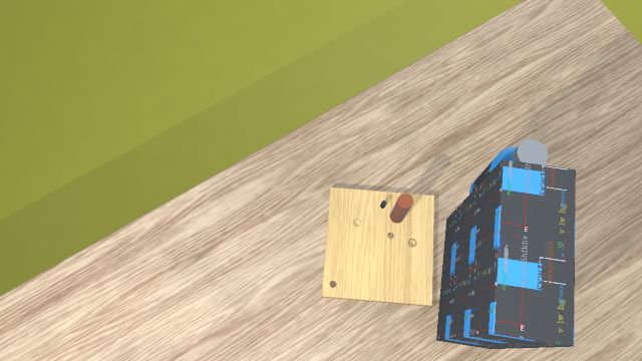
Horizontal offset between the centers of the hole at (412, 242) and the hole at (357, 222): 3 in
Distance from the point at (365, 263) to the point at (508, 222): 9 in
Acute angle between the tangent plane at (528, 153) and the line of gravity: 90°
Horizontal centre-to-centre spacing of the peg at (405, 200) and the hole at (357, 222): 2 in
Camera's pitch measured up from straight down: 18°
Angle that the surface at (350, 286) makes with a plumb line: 90°
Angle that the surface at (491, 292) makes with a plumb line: 1°
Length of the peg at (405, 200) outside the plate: 3 in
